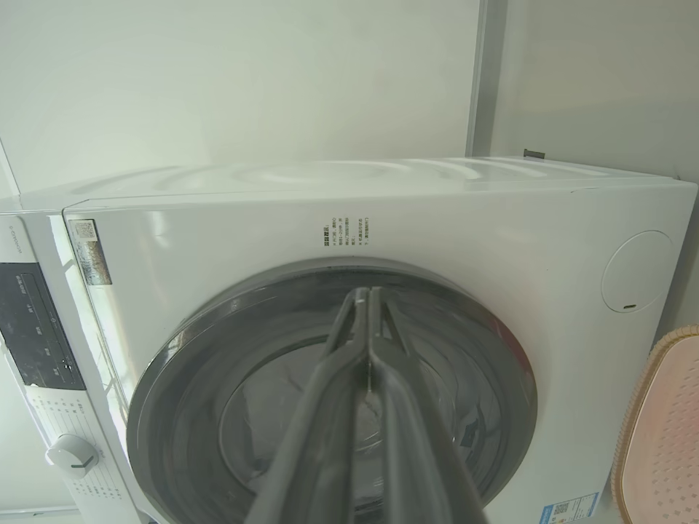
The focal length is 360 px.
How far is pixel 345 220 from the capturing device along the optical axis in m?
0.39

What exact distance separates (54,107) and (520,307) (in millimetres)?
1048

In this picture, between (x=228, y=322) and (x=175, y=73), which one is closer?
(x=228, y=322)

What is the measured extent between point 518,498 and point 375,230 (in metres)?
0.51

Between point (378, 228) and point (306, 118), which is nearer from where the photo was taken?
point (378, 228)

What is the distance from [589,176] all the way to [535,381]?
11.62 inches

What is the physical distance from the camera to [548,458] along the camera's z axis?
50.5cm

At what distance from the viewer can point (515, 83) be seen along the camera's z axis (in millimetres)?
874

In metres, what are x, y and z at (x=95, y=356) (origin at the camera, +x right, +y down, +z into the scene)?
(-0.297, 0.112, 0.433)

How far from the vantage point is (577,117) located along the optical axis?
2.135ft

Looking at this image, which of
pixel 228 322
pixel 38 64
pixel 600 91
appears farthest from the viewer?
pixel 38 64

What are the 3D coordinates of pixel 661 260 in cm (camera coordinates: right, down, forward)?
(40.5, -0.4, 42.1)

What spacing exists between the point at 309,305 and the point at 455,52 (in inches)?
31.91

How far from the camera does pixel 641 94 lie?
503mm

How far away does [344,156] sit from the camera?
944 mm

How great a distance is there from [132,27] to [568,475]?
1.22 meters

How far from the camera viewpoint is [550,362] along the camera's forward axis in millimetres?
453

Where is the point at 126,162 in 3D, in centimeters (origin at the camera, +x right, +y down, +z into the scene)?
(-52.6, -23.4, 90.5)

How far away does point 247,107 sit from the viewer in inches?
35.11

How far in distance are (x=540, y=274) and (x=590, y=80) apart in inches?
17.32

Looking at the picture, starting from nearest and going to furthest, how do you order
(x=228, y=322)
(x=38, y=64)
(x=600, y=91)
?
(x=228, y=322) → (x=600, y=91) → (x=38, y=64)

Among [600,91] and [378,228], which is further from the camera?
[600,91]

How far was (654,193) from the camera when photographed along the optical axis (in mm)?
399
